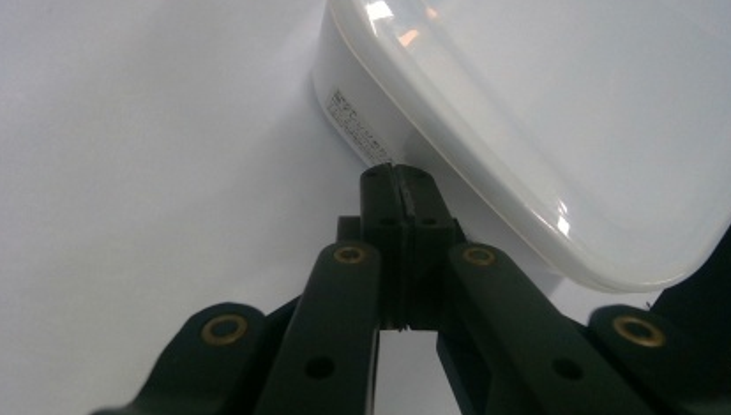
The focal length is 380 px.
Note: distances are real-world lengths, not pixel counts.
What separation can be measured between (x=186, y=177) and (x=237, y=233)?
0.94 inches

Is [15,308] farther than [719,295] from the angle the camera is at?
No

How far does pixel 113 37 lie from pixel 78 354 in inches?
3.76

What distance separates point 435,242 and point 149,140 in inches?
3.73

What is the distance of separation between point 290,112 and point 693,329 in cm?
20.0

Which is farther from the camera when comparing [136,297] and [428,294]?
[136,297]

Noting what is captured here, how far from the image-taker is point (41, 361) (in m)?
0.10

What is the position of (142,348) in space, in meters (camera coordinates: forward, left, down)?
(0.111, 0.065, 0.041)

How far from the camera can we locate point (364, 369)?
50 millimetres

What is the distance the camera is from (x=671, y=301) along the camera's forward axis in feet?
0.57

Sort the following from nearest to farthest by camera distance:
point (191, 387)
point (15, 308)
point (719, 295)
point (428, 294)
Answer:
point (191, 387) < point (428, 294) < point (15, 308) < point (719, 295)

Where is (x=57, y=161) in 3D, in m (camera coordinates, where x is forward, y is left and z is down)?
(0.111, 0.090, -0.013)

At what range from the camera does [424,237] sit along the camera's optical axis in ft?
0.27

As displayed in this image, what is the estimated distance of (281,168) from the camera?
12.9cm

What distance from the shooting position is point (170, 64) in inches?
4.84

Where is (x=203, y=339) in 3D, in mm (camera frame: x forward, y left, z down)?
(57, 24, 20)

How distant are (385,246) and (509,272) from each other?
0.03 meters

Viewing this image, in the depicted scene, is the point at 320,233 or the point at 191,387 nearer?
the point at 191,387

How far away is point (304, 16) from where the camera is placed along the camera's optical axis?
0.450ft

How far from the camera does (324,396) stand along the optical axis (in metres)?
0.05

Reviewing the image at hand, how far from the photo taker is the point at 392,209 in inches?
3.47

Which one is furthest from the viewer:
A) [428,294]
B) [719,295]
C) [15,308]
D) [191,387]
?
[719,295]

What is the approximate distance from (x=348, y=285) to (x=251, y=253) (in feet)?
0.22
